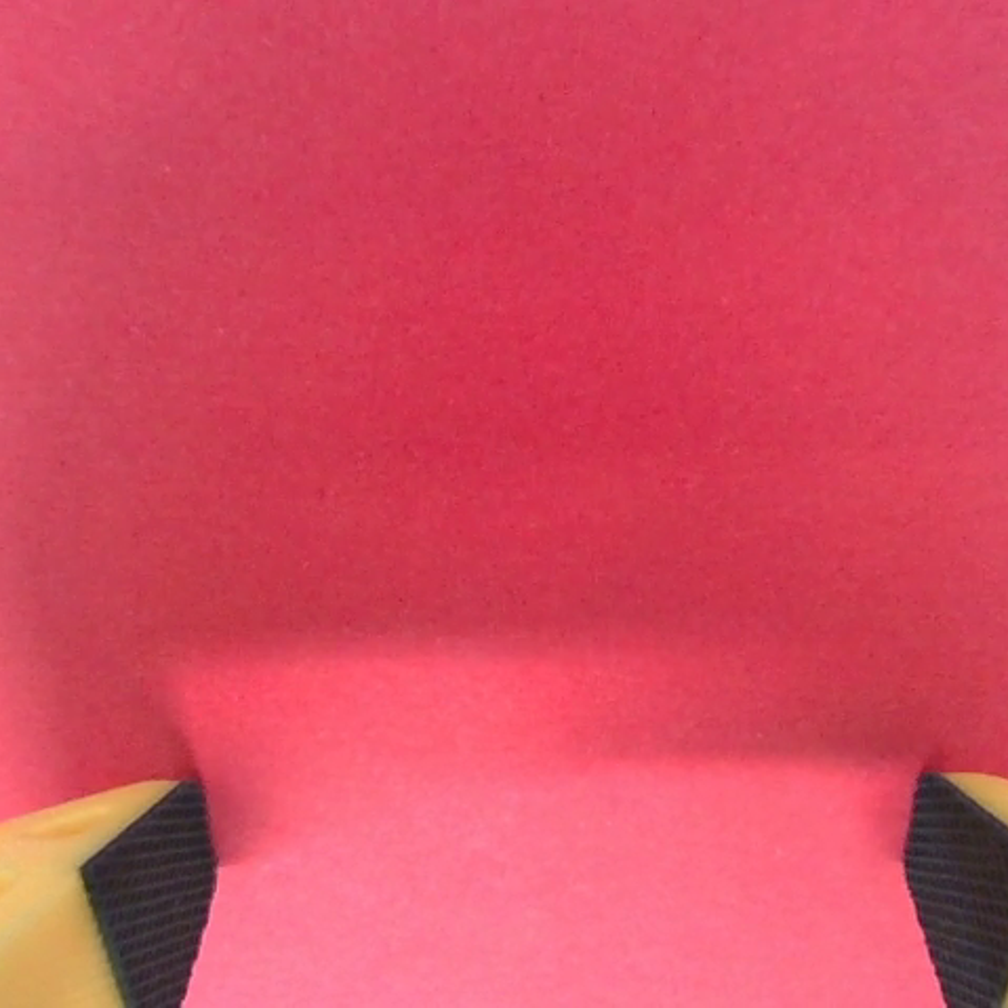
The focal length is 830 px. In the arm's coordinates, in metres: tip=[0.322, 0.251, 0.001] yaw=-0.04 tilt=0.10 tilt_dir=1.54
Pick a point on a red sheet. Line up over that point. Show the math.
Red sheet: at (543, 440)
Going straight down, the gripper lands at: (558, 817)
Error right in the image ≈ -0.001 m
Error up in the image ≈ 0.047 m
Image right, in the arm's axes = (cos(yaw), sin(yaw)) = (cos(-0.04), sin(-0.04)) = (0.999, -0.040)
Image up, in the arm's axes = (-sin(yaw), cos(yaw)) = (0.040, 0.999)
Move = error right × image right + error up × image up = -0.001 × (0.999, -0.040) + 0.047 × (0.040, 0.999) = (0.001, 0.047) m
Target = tip + move = (0.322, 0.251) + (0.001, 0.047) = (0.323, 0.298) m
Length of the move = √(0.001² + 0.047²) = 0.047 m
Already lined up (within 0.02 m)? 0.047 ≥ 0.02, so no
